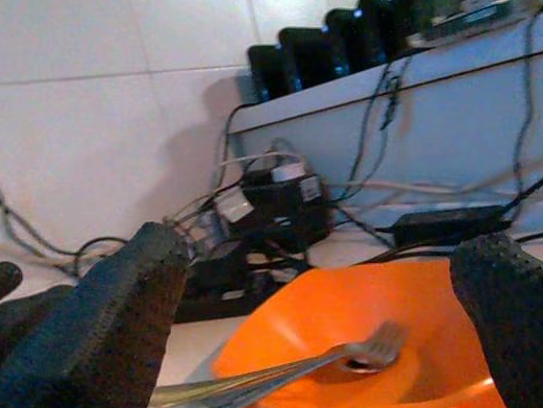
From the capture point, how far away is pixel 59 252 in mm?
610

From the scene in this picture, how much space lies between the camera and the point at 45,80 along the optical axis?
622 mm

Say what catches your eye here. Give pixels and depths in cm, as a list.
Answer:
- fork [306, 365]: 24.2 cm

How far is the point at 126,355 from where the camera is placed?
69 millimetres

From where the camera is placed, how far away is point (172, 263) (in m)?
0.088

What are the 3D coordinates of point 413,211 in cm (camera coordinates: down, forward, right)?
(1.0, 58.0, 20.2)

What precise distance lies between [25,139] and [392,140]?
1.668 feet

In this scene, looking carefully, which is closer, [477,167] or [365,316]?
[365,316]

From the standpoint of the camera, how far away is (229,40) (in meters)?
0.841

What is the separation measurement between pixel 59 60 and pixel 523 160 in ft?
2.117

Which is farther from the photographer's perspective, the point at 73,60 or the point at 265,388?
the point at 73,60

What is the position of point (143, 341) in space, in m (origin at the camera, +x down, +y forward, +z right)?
(0.025, 0.075, -0.023)

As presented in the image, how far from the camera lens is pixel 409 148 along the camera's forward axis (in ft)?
1.833

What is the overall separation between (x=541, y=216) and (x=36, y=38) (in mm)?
711

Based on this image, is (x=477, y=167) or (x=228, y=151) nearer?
(x=477, y=167)

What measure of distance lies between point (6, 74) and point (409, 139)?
553mm

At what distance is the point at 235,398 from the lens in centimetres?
20.6

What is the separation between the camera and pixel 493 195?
49.2cm
